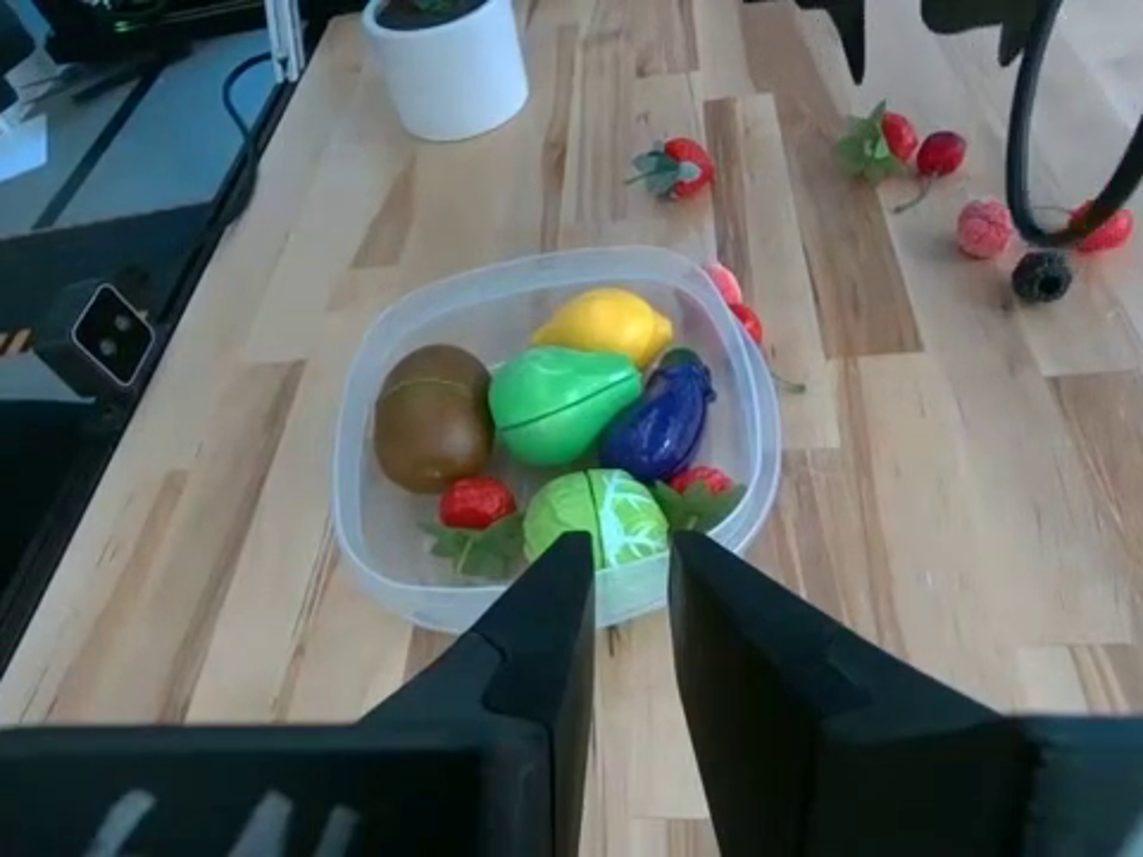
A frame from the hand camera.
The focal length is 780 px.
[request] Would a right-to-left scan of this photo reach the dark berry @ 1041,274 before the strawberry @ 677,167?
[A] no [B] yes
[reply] [B]
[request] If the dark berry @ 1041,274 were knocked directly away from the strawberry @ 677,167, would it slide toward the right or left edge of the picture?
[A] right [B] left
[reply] [A]
